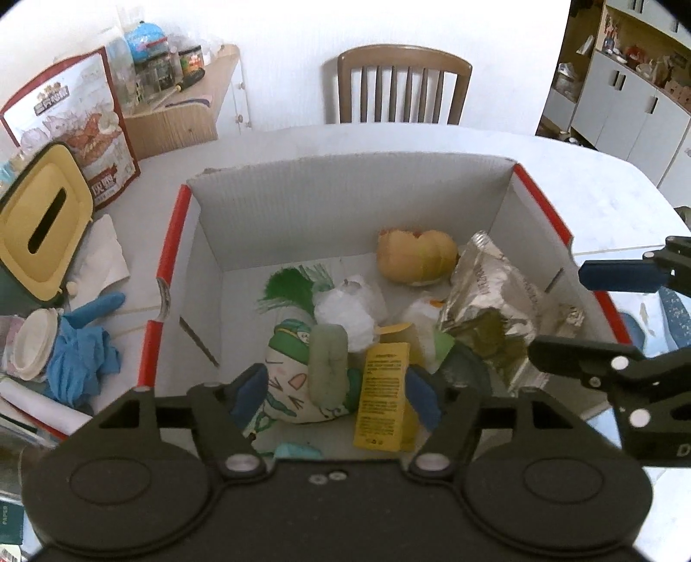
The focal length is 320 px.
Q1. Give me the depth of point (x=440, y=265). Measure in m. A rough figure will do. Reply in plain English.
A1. Looking through the camera, point (x=440, y=265) is about 0.26 metres away.

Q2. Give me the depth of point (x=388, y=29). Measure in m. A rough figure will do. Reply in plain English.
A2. Looking through the camera, point (x=388, y=29) is about 0.77 metres away.

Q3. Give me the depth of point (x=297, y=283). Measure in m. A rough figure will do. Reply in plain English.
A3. Looking through the camera, point (x=297, y=283) is about 0.28 metres away.

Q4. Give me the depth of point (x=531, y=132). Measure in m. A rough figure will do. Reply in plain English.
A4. Looking through the camera, point (x=531, y=132) is about 1.16 metres away.

